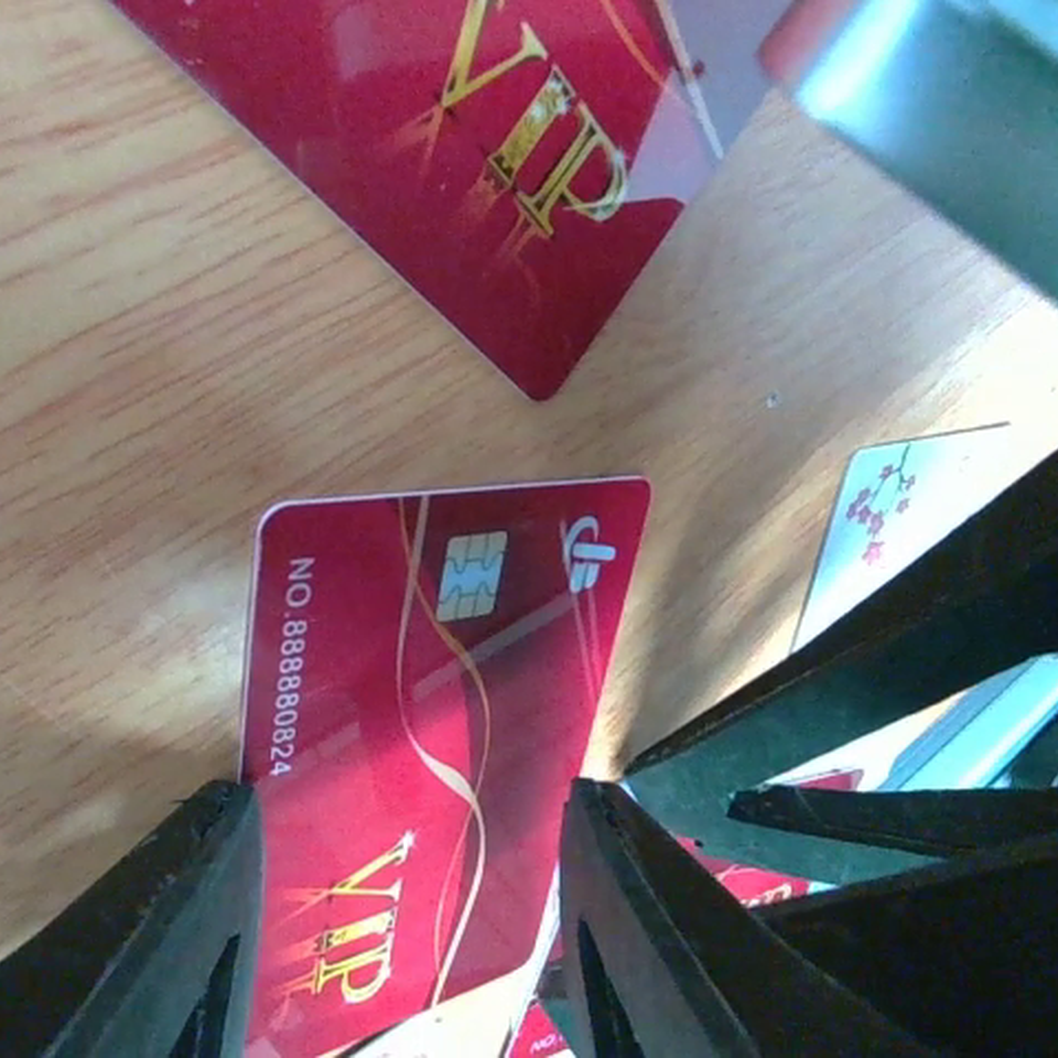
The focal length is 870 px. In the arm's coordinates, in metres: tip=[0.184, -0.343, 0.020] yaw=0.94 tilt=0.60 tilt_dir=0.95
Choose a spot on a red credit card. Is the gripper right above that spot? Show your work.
Red credit card: pixel (435, 629)
Where the gripper would land: (359, 770)
Gap right in the picture ≈ 0.010 m
Gap up in the picture ≈ 0.016 m
Picture right, in the arm's axes = (cos(yaw), sin(yaw)) = (cos(0.94), sin(0.94)) = (0.590, 0.808)
Picture up, in the arm's axes = (-sin(yaw), cos(yaw)) = (-0.808, 0.590)
Move = gap right × picture right + gap up × picture up = 0.010 × (0.590, 0.808) + 0.016 × (-0.808, 0.590) = (-0.007, 0.018) m
Target = tip + move = (0.184, -0.343) + (-0.007, 0.018) = (0.177, -0.325) m
Length of the move = √((-0.007)² + 0.018²) = 0.019 m
Lined up (within 0.02 m)? 0.019 < 0.02, so yes
